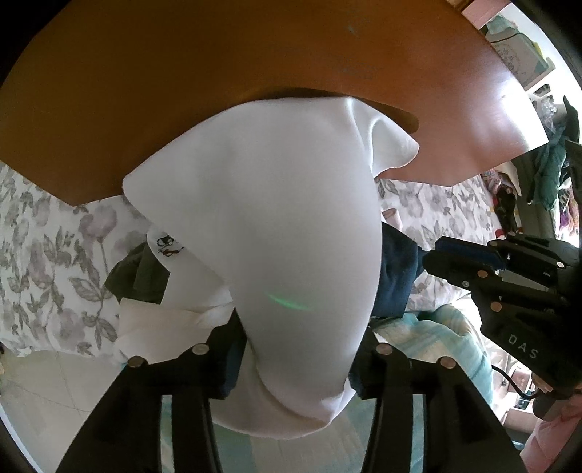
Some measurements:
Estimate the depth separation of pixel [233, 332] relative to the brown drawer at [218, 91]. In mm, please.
25 millimeters

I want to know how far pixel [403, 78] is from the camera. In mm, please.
64 millimeters

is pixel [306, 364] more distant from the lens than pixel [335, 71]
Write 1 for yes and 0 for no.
1

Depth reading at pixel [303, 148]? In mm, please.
81 millimeters

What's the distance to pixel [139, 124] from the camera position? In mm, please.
69 millimeters

